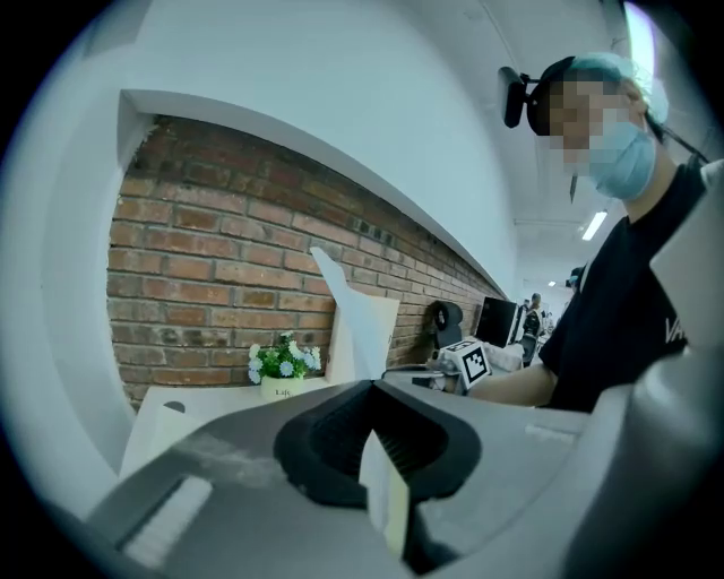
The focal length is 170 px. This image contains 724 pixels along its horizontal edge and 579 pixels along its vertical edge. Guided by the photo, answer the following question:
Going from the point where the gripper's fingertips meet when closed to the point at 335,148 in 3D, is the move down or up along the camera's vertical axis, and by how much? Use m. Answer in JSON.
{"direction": "up", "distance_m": 0.389}

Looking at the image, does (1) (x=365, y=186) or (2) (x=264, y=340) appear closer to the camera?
(2) (x=264, y=340)

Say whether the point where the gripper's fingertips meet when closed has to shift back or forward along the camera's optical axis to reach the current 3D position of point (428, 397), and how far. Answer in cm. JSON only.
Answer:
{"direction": "back", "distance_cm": 2.7}

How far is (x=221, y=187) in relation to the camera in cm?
29.9

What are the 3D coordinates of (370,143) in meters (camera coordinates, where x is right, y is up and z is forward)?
(0.010, 0.401, 0.371)

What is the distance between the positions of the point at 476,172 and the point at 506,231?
1.342 m

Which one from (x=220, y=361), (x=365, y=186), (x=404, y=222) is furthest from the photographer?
(x=404, y=222)

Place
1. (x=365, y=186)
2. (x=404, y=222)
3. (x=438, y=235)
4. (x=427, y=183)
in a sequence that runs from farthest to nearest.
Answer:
(x=438, y=235) > (x=404, y=222) > (x=427, y=183) > (x=365, y=186)

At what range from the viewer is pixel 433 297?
1.006m

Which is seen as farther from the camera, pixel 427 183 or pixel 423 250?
pixel 423 250

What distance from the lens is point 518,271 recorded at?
10.690ft

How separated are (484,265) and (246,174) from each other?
4.982 ft

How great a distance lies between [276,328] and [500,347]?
1.913 metres

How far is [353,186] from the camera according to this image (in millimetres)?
530

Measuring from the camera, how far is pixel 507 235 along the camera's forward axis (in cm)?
180.3

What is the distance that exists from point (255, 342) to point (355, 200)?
54.9 centimetres

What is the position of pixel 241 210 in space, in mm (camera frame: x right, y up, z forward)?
(-311, 204, 346)

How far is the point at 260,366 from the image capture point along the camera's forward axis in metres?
0.354

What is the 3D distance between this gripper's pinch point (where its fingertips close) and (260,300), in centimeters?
42.7

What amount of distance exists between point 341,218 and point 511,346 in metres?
2.087

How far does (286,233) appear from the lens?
43.3 cm

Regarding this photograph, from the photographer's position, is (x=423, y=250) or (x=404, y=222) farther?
(x=423, y=250)

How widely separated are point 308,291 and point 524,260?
178.22 inches

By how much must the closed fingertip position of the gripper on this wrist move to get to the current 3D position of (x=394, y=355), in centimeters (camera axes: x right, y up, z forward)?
(13.3, -27.2, 73.7)

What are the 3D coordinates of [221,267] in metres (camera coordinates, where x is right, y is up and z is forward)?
(-0.354, 0.062, 0.340)

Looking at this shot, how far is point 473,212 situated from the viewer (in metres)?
0.885

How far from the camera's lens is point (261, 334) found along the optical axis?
0.430 meters
